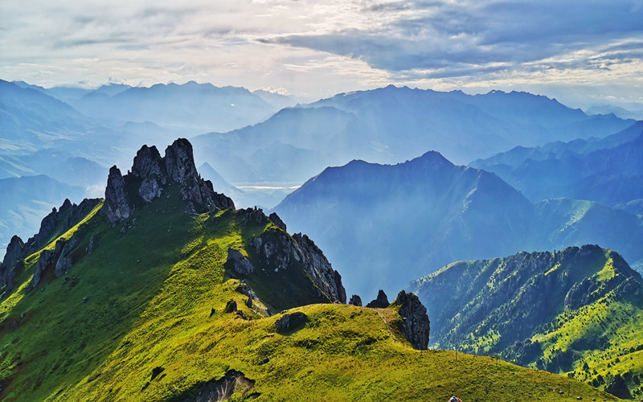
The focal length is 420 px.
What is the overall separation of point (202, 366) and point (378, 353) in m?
33.2

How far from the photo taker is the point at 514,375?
59000mm

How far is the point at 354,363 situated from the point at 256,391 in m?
16.1

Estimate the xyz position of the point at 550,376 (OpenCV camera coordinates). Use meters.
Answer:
(31.90, 24.50, 58.62)

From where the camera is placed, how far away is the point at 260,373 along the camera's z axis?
71.2 m

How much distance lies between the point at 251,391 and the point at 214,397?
7.78 metres

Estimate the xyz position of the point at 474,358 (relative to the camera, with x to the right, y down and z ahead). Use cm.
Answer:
(2386, 2449, 6550)

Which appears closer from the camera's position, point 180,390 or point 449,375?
point 449,375

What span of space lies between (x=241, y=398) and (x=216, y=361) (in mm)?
13813

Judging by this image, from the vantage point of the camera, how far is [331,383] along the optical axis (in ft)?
210

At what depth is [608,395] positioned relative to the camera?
55406 millimetres

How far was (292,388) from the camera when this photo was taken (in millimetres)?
64250

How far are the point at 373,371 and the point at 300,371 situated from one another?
40.0 ft

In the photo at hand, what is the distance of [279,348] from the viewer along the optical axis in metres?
77.9

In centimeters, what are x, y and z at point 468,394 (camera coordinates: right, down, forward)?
(1945, 2549, 5541)

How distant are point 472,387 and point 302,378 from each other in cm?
2549

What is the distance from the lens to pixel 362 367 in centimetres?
6700

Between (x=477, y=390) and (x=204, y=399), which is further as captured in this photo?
(x=204, y=399)

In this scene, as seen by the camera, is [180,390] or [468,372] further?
[180,390]

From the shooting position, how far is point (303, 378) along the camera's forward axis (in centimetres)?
6650

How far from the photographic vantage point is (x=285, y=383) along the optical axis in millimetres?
66500
